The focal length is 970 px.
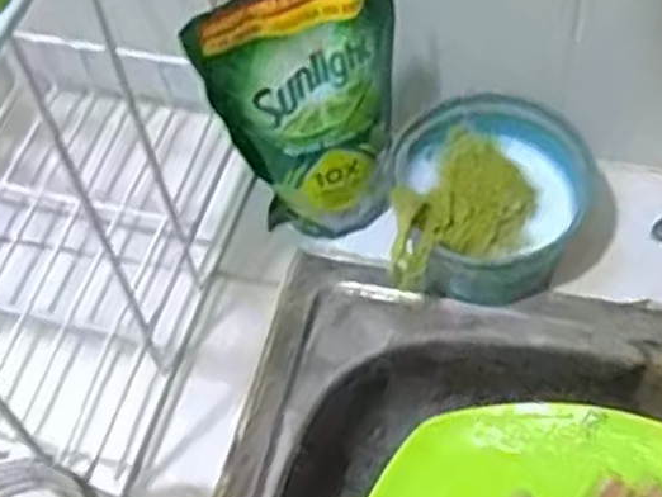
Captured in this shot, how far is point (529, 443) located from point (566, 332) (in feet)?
0.258

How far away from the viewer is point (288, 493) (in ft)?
1.888

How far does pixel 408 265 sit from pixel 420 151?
9.0 centimetres

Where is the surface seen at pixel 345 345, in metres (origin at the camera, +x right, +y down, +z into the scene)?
(0.009, 0.057, 0.573)

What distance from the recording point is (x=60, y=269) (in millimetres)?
593

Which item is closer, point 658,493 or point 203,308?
point 658,493

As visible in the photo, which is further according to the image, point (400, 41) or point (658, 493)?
point (400, 41)

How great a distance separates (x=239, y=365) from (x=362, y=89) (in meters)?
0.172

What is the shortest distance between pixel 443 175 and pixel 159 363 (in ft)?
0.637

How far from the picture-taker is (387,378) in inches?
23.77

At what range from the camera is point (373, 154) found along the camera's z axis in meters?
0.556

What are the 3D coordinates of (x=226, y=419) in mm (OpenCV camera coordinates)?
(-58, 96, 552)

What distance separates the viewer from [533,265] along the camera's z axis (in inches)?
20.76

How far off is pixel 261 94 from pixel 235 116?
0.072 feet

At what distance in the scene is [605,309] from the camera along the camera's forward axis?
558 mm

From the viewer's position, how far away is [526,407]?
1.730 feet

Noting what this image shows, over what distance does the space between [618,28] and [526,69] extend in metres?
0.057

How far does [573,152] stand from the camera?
0.568m

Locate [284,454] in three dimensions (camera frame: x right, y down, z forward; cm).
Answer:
(-2.5, 11.3, 53.6)

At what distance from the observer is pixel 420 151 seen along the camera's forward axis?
0.579 metres
